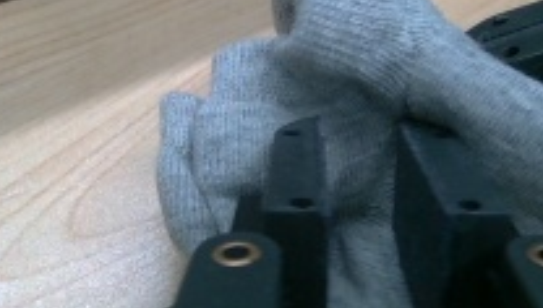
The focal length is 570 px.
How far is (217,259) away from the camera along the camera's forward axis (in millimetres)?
68

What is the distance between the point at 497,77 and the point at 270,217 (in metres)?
0.04

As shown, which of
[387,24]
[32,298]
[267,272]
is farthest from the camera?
[32,298]

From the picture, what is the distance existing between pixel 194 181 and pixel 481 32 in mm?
54

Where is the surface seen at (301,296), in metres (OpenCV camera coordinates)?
(0.004, 0.018, 0.074)

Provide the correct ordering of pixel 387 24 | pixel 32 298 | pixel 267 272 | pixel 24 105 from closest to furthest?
pixel 267 272, pixel 387 24, pixel 32 298, pixel 24 105

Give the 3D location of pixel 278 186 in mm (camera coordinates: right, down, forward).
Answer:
(1, 4, 77)

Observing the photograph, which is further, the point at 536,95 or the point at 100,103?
the point at 100,103

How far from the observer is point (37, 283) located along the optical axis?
0.11 metres

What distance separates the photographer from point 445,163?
7.9cm

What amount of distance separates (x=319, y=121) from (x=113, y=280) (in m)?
0.05

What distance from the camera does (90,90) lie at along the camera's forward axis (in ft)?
0.47

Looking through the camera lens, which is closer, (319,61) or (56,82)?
(319,61)

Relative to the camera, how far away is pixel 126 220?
4.86 inches

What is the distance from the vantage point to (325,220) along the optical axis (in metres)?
0.07

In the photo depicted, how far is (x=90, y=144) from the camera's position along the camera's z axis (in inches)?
5.28

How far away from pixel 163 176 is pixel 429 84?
46 millimetres

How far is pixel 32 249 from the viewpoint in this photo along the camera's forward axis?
0.12 meters

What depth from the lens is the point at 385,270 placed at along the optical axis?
9.2 cm

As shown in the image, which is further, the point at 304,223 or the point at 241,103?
the point at 241,103

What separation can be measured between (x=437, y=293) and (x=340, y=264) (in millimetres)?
24

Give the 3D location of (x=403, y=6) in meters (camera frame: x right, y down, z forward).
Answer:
(0.021, -0.023, 0.087)
